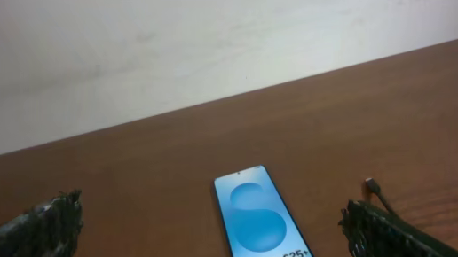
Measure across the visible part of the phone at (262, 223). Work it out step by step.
Actual span ~ 7.4 cm
Opposite edges: (226, 234), (290, 215)
Span in pixels = sqrt((290 - 226)**2 + (234 - 215)**2) = 67 px
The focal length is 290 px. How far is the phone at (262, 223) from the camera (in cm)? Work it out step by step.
Distance = focal length * actual span / span in pixels = 290 * 7.4 / 67 = 32.0 cm
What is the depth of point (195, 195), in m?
0.391
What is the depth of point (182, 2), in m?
0.554
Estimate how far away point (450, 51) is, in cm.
61.3
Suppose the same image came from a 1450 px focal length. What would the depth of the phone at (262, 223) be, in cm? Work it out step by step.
Distance = focal length * actual span / span in pixels = 1450 * 7.4 / 67 = 160.1 cm
